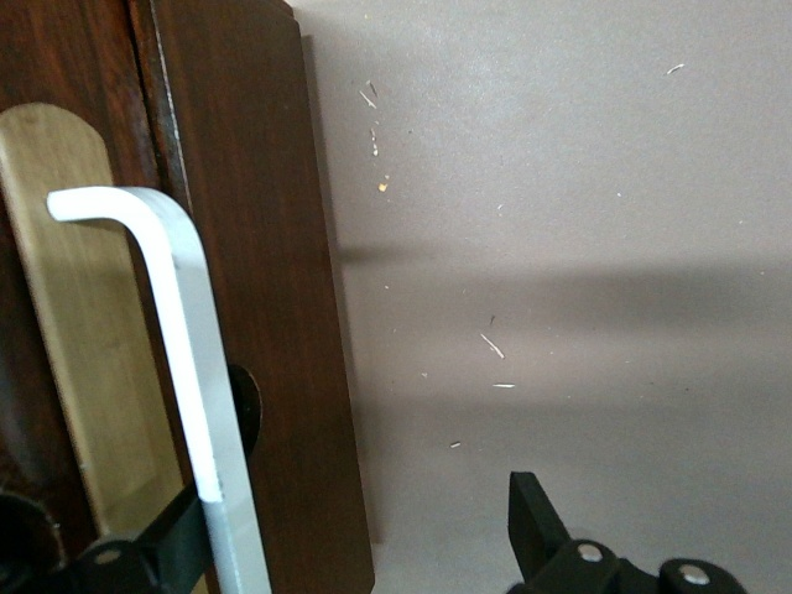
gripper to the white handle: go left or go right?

left

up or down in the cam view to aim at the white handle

up

